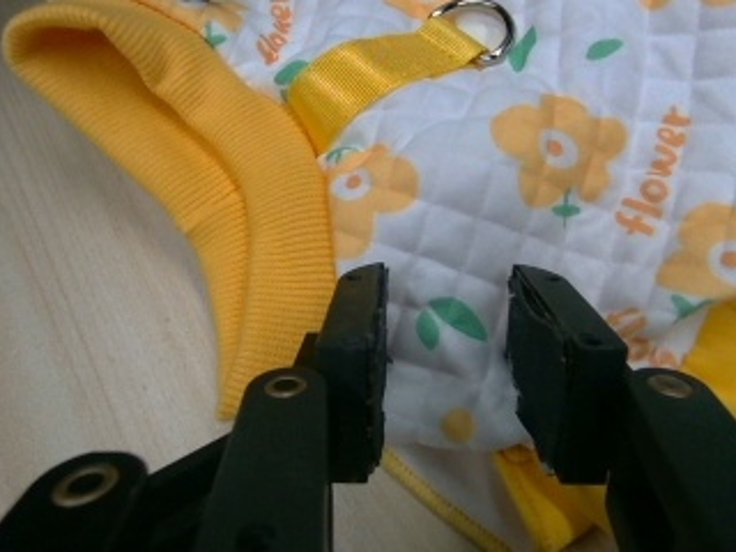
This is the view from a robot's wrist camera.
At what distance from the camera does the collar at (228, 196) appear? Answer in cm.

11.2 cm

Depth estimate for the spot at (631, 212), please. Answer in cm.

11.5 cm

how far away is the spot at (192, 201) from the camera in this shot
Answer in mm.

114 mm

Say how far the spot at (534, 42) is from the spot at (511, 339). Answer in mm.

84 mm

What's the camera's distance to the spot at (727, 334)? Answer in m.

0.101 m

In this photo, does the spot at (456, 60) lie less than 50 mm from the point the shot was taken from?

no

